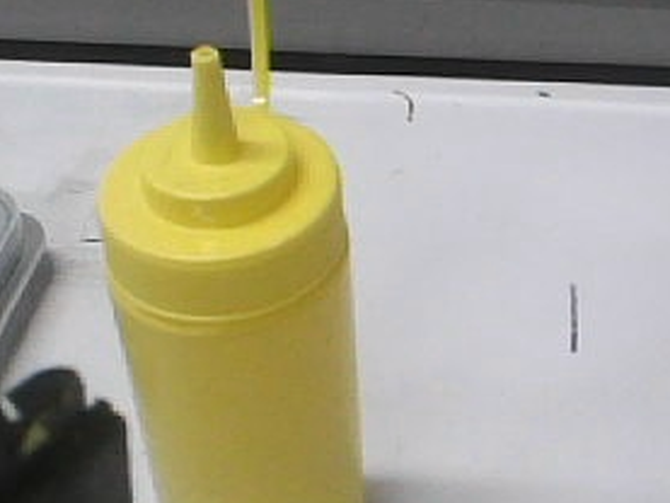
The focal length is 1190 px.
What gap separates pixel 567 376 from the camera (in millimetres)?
461

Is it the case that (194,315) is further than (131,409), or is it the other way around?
(131,409)

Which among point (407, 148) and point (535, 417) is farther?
point (407, 148)

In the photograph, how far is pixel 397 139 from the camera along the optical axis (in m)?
0.573

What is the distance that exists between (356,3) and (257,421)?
318mm

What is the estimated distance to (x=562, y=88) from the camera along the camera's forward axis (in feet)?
1.951

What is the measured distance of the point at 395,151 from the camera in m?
0.565

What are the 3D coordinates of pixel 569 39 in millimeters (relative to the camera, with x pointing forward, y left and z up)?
(589, -118, 107)

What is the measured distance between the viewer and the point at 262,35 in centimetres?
34.4

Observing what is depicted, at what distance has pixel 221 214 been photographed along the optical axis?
288 mm

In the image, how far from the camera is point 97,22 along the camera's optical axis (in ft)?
2.024

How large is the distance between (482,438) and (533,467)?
2.2 cm

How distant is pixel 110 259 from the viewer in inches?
11.84

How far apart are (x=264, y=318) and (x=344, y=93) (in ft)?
1.051

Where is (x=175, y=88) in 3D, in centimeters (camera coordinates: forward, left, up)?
(61.2, 8.1, 8.3)

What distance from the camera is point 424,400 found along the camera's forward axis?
1.499 ft

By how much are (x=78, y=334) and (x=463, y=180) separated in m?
0.180

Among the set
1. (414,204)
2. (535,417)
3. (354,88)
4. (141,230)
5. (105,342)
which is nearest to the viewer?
(141,230)

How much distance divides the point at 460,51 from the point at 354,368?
297 millimetres

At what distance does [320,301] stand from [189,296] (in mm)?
34

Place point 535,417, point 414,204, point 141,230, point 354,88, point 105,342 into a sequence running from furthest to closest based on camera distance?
point 354,88 > point 414,204 > point 105,342 > point 535,417 > point 141,230

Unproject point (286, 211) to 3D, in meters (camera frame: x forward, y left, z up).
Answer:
(0.293, 0.012, 0.010)

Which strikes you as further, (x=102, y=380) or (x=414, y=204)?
(x=414, y=204)
